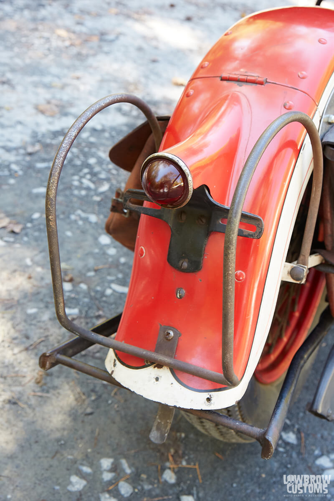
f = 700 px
The Euclidean distance from the black metal bracket seen at column 192, row 226 to the surface at column 139, row 305 measures 5.7 inches.
The direct distance between the red tail light lens seen at column 167, row 180 and the rear wheel seen at column 276, row 345 works out to 22.1 inches.
Looking at the rear wheel seen at column 276, row 345 and the red tail light lens seen at column 167, row 180, what sits nearer the lens is the red tail light lens.
The black metal bracket seen at column 192, row 226 lies at roughly 39.3 inches from the camera.
Comparing how far the surface at column 89, row 311 and the surface at column 309, row 21 are from the camera, the farther is the surface at column 89, row 311.
As the crow flies, the surface at column 278, row 242 to the surface at column 89, row 311 is 24.8 inches.
